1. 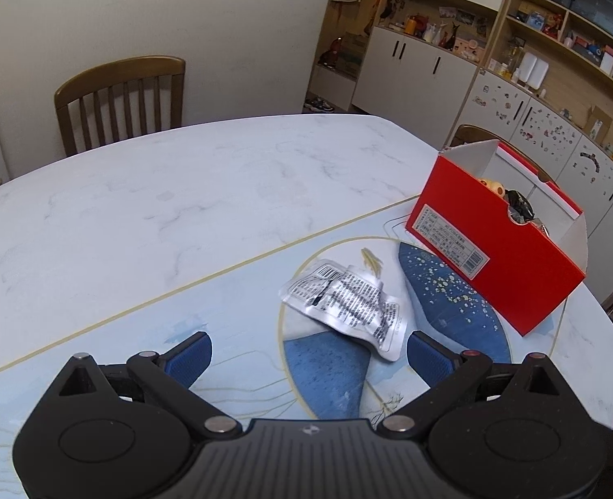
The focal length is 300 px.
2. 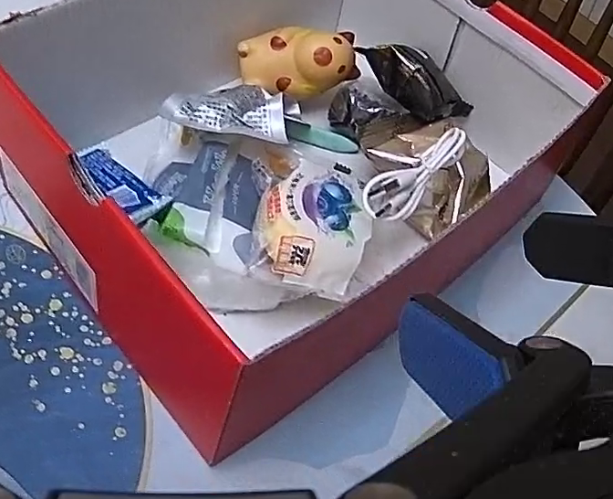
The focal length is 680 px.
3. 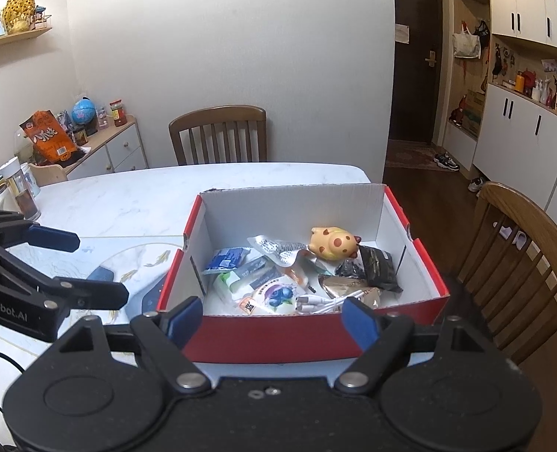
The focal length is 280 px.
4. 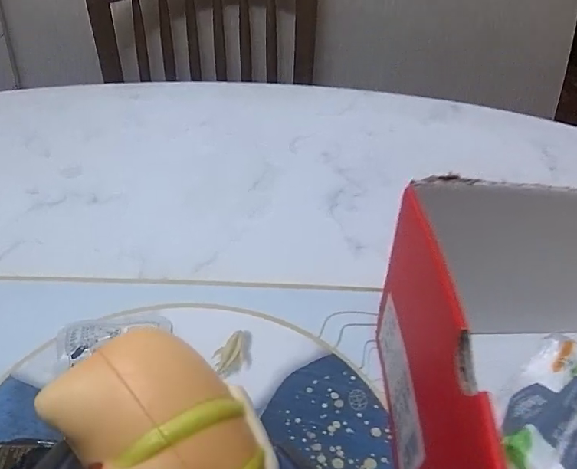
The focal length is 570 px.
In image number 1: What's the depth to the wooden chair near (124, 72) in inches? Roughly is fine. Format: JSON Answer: {"estimate_in": 27}
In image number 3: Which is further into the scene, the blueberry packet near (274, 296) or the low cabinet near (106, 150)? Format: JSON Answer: {"estimate": "low cabinet"}
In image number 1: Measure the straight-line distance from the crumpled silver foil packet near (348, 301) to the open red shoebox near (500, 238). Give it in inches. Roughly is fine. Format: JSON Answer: {"estimate_in": 7}
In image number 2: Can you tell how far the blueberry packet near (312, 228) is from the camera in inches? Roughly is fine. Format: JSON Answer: {"estimate_in": 13}
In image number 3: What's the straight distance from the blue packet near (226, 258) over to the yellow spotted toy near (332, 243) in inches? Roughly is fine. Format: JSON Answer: {"estimate_in": 6}
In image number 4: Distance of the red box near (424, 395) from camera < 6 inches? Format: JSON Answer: {"estimate": false}
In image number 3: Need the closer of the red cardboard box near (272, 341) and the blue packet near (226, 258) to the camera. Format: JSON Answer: {"estimate": "red cardboard box"}
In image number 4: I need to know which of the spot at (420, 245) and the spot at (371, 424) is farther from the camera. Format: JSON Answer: {"estimate": "spot at (371, 424)"}
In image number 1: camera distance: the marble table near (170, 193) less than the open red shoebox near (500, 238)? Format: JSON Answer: {"estimate": false}
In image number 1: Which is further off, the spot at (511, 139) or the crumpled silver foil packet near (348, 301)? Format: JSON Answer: {"estimate": "spot at (511, 139)"}
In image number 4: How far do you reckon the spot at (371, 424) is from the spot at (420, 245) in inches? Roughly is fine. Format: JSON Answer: {"estimate_in": 4}
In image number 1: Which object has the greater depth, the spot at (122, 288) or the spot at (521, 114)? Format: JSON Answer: {"estimate": "spot at (521, 114)"}
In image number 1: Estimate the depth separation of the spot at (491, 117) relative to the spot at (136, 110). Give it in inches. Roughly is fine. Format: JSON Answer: {"estimate_in": 30}
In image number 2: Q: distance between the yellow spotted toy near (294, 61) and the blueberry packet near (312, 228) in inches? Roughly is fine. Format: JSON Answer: {"estimate_in": 5}
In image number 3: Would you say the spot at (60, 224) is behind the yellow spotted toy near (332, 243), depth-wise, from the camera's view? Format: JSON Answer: {"estimate": true}
